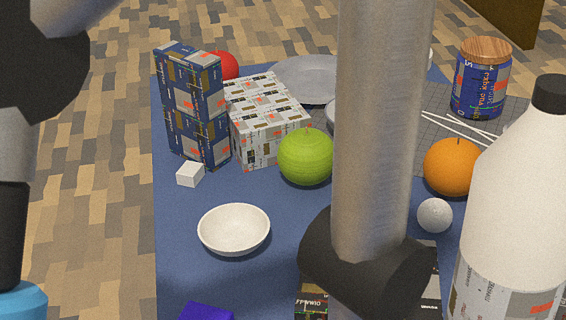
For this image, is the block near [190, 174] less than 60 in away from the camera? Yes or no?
Yes.

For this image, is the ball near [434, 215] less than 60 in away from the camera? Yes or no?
Yes.

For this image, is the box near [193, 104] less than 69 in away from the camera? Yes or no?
Yes.

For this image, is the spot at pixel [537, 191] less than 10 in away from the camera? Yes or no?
No.

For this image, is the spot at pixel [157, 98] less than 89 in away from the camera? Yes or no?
Yes.

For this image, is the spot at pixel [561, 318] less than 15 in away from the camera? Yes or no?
No.

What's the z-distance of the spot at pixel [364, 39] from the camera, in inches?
About 12.5 in from the camera.

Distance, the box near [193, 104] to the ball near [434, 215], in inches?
My estimate is 13.5 in.

